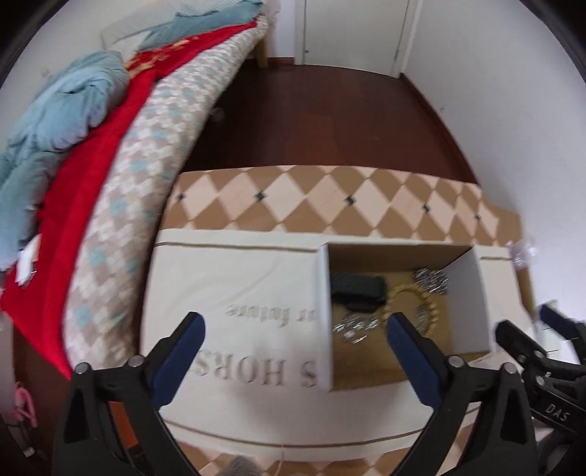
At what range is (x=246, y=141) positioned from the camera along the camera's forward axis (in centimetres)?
99.3

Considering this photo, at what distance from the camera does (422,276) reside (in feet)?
0.800

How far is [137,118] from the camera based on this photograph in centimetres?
35.1

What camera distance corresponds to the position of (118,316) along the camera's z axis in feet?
0.807

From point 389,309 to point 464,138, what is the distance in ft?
4.194

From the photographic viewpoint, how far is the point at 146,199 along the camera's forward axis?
12.38 inches

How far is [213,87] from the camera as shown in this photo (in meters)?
0.508

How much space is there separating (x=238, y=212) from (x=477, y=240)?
37.0cm

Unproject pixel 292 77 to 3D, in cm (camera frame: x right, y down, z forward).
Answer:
(-1.8, -129.3, 134.1)

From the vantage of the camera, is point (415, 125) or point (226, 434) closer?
point (226, 434)

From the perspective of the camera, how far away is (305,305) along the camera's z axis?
23.8cm

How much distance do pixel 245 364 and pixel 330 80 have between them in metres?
1.820

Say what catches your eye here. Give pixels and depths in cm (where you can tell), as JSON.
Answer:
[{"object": "checkered table", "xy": [311, 198], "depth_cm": 29.5}, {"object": "black band", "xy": [357, 287]}, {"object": "white box", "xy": [242, 293], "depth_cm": 24.2}, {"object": "bed", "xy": [110, 190], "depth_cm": 28.1}, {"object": "gold beaded bracelet", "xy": [432, 304]}]

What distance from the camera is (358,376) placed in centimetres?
18.7

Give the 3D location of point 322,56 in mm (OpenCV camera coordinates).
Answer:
(233, -1640, 1385)

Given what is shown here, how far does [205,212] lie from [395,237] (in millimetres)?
256

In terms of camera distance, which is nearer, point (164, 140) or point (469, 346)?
point (469, 346)

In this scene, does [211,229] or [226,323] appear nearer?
[226,323]
